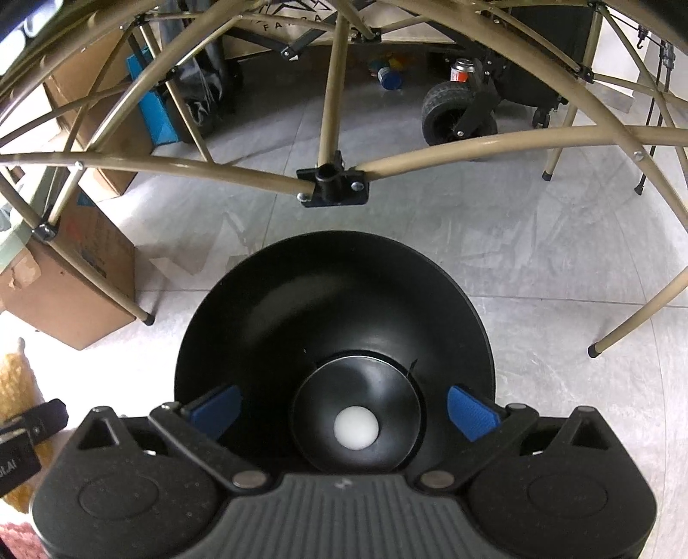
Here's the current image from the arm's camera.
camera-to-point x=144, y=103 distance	66cm
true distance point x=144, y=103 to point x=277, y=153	49cm
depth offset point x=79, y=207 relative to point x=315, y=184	22cm
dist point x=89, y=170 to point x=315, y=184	88cm
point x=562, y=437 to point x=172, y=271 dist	68cm
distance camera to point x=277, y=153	71cm
